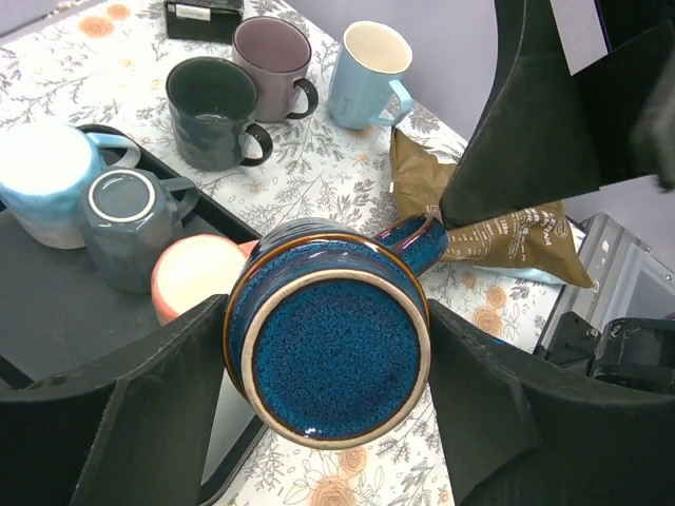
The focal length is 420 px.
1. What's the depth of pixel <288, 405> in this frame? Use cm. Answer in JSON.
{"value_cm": 10}
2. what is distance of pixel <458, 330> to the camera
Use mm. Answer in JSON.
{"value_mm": 110}
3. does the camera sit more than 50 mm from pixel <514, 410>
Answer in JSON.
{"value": true}
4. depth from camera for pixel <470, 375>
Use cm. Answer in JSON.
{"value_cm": 10}
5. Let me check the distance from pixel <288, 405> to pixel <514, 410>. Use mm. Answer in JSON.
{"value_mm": 53}
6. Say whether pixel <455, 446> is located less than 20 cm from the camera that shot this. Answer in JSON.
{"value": true}
